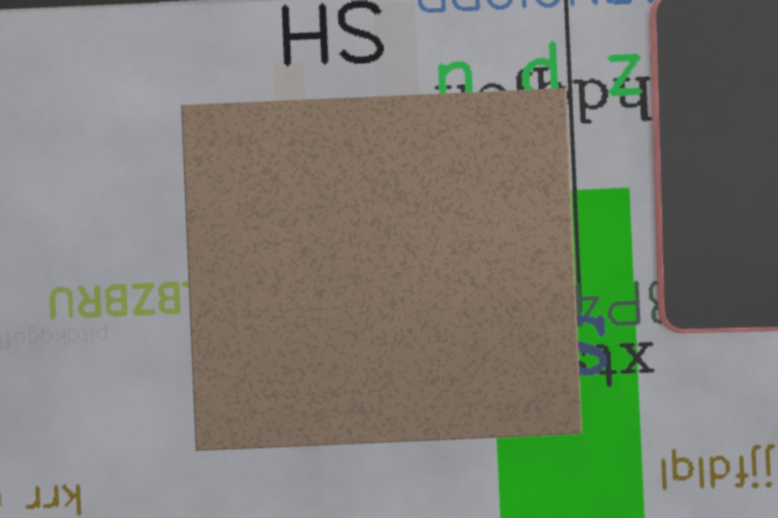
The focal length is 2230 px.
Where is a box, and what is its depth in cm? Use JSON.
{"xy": [381, 269], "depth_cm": 95.3}
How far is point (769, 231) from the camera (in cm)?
99.6
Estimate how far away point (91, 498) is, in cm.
100.1
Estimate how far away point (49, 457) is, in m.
1.002
